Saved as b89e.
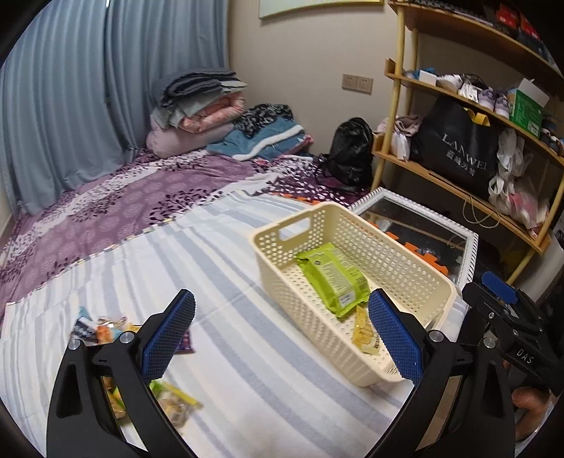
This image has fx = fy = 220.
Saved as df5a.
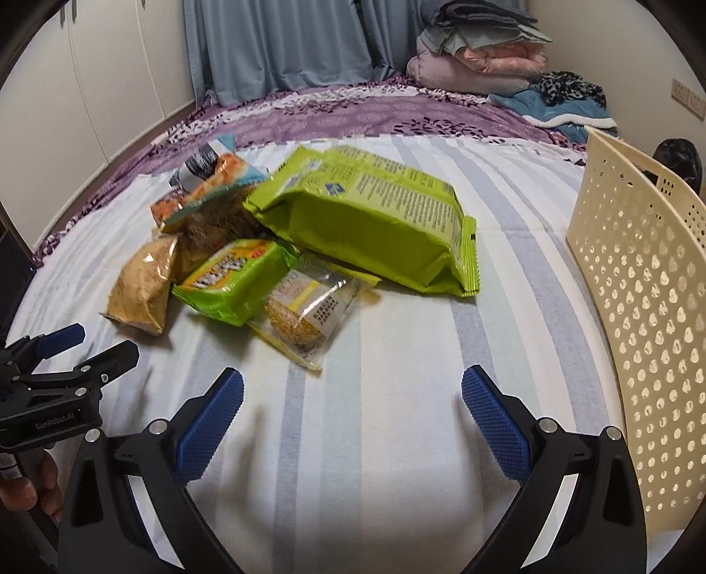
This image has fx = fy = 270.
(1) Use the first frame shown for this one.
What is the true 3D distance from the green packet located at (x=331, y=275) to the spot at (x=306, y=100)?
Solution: 1172 mm
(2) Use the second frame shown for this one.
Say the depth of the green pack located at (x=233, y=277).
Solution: 148 mm
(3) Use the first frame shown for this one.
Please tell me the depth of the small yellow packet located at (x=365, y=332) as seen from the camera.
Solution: 278 mm
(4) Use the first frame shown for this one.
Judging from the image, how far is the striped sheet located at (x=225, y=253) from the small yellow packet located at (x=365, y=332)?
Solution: 311 mm
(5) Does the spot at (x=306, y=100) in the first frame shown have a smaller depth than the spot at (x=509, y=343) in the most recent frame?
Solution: no
